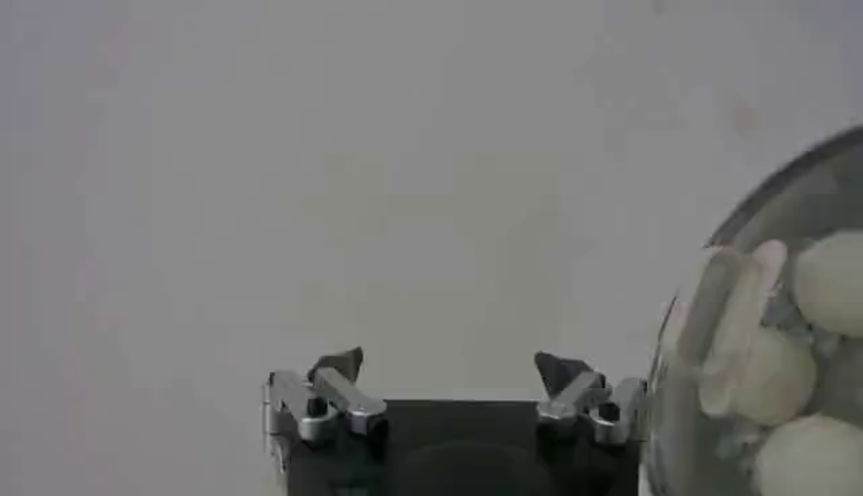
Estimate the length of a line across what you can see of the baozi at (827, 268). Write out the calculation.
Real size ≈ 6.9 cm
Endpoints: (827, 236), (827, 330)
Size in pixels = 330 − 236 = 94 px
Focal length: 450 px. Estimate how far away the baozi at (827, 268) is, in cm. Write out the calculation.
Depth = focal length × real size ÷ size in pixels = 450 × 6.9 ÷ 94 = 33.0 cm
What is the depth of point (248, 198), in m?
0.633
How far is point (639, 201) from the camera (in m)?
0.618
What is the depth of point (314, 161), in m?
0.632
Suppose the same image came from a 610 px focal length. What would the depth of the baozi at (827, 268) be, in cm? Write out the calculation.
Depth = focal length × real size ÷ size in pixels = 610 × 6.9 ÷ 94 = 44.8 cm
